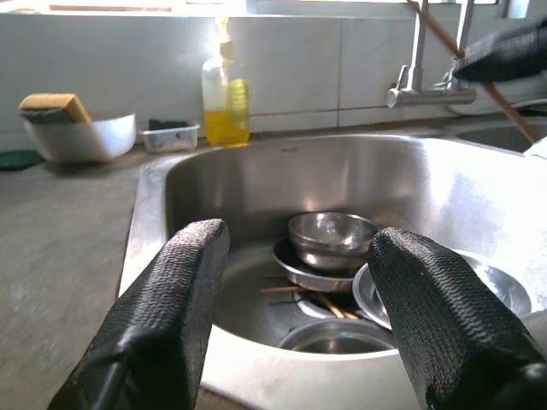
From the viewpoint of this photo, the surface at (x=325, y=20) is 593 millimeters away.
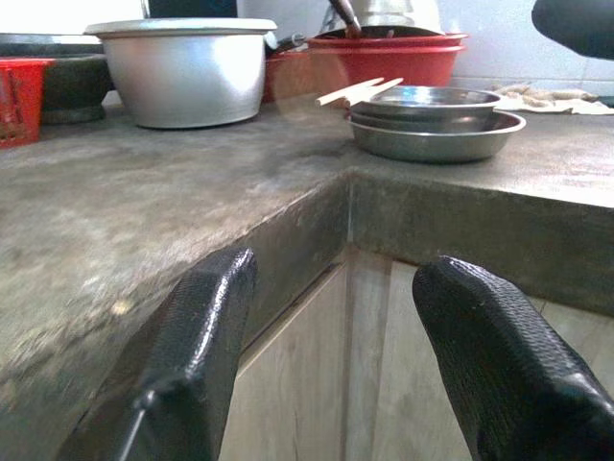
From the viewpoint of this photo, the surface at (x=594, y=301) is 281 millimeters away.
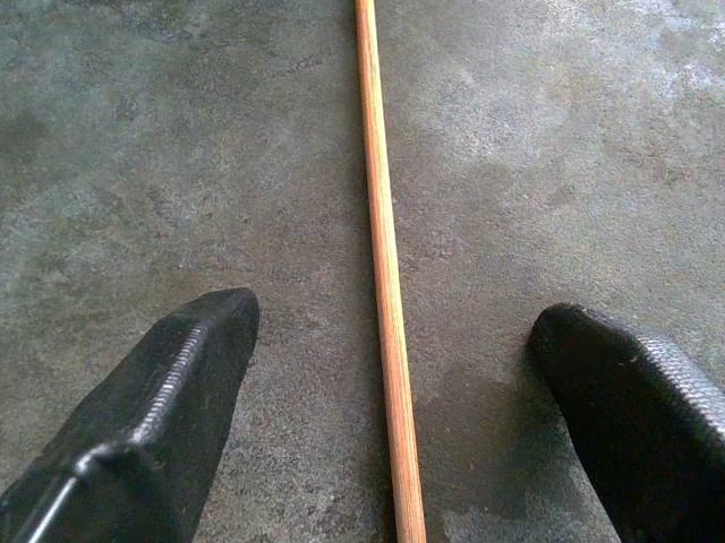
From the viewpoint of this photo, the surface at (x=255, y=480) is 95 millimeters away.
